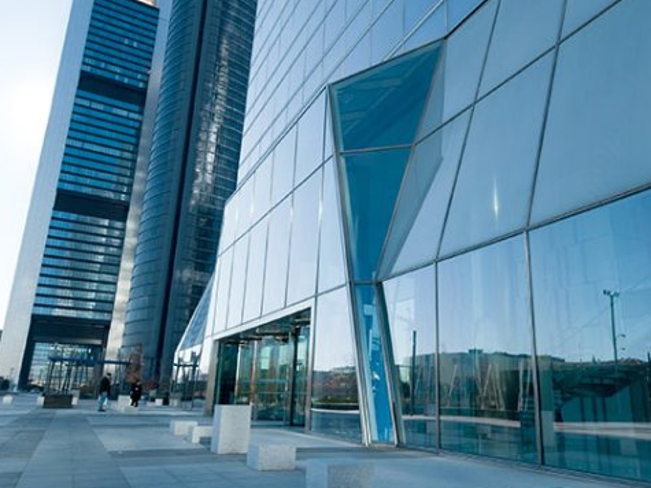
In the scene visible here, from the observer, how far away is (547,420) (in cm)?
821

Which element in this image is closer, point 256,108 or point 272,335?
point 272,335

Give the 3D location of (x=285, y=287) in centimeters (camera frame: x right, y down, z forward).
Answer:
(-141, 157, 1859)

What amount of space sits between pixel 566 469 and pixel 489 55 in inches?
369

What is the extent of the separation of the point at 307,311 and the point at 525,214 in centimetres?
931

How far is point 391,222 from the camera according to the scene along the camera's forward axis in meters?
14.1

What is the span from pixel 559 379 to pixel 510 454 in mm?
1890

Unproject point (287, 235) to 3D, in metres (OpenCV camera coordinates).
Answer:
(-1.41, -0.32, 19.41)

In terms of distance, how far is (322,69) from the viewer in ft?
69.9

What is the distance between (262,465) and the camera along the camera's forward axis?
867 cm

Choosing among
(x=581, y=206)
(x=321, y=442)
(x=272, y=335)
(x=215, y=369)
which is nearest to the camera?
(x=581, y=206)

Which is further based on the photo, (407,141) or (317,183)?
(317,183)

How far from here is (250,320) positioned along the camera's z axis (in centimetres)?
2165

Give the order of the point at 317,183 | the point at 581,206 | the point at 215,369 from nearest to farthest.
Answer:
the point at 581,206, the point at 317,183, the point at 215,369

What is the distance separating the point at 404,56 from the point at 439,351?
30.3 ft

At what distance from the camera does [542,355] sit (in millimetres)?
8423

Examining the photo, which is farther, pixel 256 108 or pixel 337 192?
pixel 256 108

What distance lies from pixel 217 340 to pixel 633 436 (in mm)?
22634

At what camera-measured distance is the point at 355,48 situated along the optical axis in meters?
18.7

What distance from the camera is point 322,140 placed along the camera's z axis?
58.2ft

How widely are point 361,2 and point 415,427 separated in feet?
50.7

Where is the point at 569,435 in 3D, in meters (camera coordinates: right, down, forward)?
(3.93, 3.08, 7.83)

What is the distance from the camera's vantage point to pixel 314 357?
15.6 m
